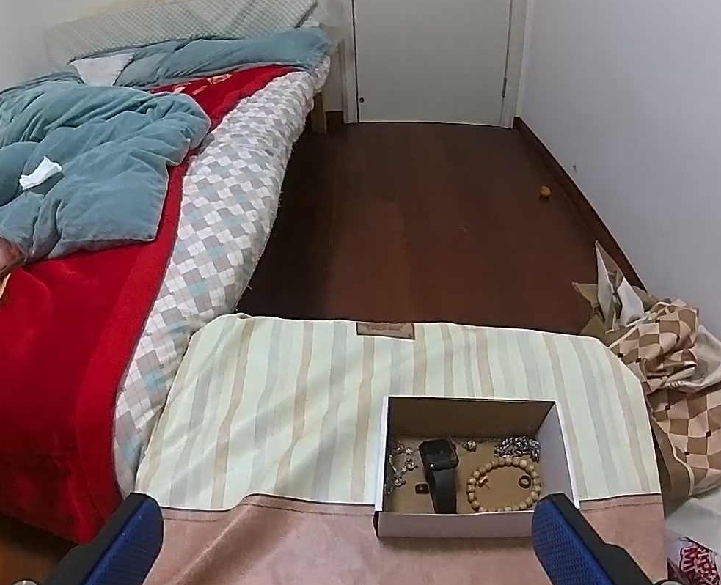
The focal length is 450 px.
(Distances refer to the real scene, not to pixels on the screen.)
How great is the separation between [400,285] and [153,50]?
5.590 feet

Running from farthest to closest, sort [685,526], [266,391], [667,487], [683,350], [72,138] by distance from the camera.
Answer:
[72,138], [683,350], [667,487], [685,526], [266,391]

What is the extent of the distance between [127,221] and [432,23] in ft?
6.41

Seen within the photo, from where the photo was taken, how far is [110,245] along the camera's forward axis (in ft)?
2.18

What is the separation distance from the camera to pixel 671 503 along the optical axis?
0.67 m

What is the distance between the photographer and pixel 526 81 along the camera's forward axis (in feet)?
6.83

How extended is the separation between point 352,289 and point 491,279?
0.43m

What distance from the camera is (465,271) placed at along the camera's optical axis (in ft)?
4.54

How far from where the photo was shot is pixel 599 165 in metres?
1.48

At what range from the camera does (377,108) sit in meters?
2.32

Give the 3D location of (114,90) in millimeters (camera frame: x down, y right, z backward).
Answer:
(-545, -612, -947)

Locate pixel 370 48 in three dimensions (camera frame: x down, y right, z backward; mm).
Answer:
(-1265, 58, -2069)

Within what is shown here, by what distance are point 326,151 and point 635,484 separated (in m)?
1.96

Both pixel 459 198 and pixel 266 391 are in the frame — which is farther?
pixel 459 198

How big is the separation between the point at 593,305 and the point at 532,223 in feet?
2.24

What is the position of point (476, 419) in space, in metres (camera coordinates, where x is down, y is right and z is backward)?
(0.127, 0.120, -0.436)

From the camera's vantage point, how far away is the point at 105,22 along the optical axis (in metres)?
1.76

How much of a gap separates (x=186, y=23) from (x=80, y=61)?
23.10 inches

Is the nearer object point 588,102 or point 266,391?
point 266,391

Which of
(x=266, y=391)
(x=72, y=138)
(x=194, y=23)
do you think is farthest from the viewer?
(x=194, y=23)

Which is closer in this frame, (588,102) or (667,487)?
(667,487)

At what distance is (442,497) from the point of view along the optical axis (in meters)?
0.38

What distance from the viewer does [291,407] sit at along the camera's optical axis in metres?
0.48
